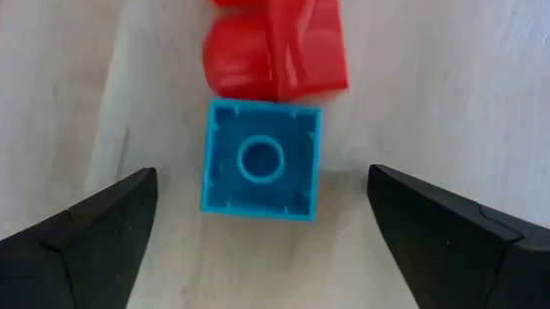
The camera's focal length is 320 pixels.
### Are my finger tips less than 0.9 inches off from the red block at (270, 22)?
no

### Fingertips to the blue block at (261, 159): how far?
1.8 centimetres

